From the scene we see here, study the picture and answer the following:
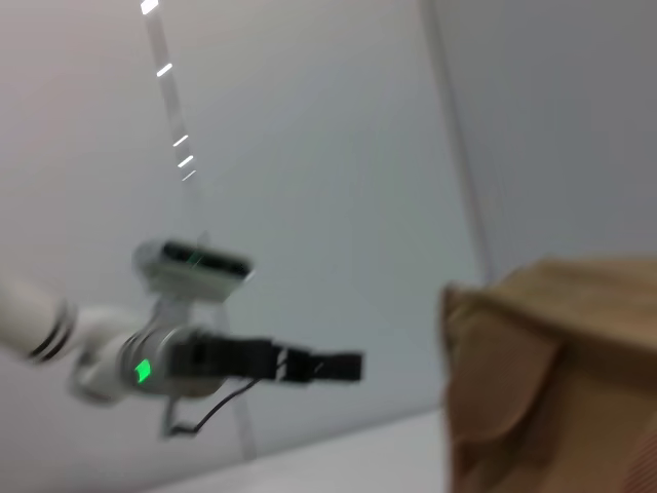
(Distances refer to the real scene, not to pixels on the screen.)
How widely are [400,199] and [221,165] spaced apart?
10.44 inches

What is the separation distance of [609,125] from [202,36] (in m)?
0.530

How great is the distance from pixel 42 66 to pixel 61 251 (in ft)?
0.768

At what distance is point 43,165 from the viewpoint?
0.792 m

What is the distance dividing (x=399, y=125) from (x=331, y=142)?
0.358 feet

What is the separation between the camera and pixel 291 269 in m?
0.876

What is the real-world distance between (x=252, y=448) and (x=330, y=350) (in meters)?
0.172

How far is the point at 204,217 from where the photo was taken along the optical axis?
845 millimetres

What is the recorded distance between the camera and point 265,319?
86.7 centimetres

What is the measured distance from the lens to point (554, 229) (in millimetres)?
807

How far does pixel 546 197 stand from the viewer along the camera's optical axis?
0.808m

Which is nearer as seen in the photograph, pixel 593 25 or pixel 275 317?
pixel 593 25

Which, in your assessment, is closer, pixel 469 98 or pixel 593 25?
pixel 593 25

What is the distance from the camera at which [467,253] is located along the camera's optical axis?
0.946 meters

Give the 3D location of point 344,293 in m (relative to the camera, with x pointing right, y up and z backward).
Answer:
(0.013, -0.066, -0.896)

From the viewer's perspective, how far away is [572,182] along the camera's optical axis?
2.532 ft

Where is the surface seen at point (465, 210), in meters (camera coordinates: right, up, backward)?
(0.197, 0.057, -0.942)

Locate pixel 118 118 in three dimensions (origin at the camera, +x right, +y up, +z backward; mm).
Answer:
(-282, 168, -815)

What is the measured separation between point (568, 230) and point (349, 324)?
12.71 inches

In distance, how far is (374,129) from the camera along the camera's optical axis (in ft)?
2.979

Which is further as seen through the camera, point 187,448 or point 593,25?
point 187,448
